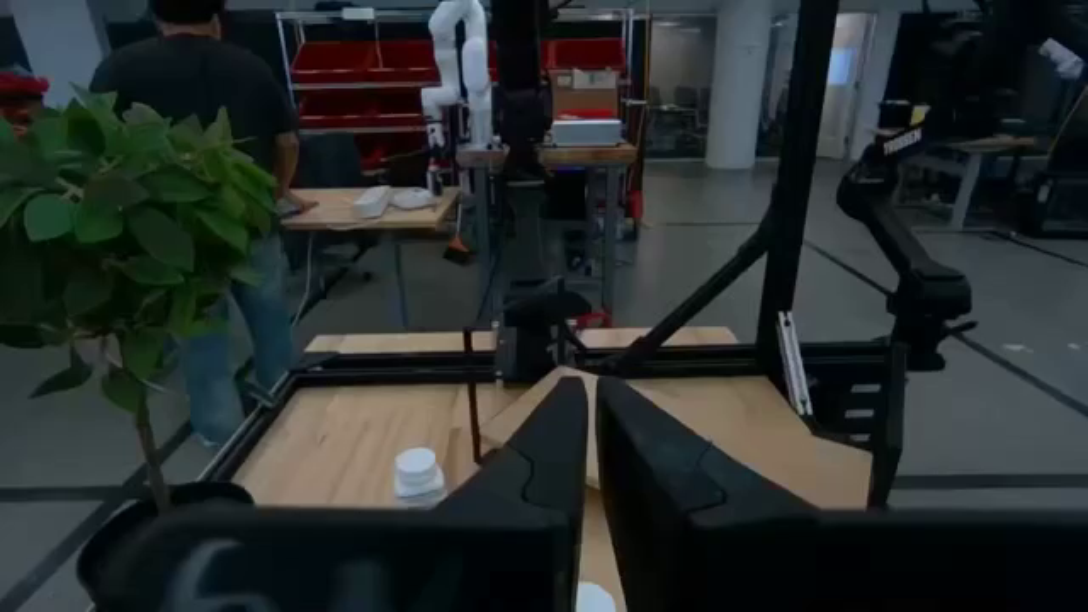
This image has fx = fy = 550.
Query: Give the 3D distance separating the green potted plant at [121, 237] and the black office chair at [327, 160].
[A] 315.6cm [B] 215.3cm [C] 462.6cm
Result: A
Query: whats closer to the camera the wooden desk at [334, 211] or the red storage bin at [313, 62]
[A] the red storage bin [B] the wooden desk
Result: B
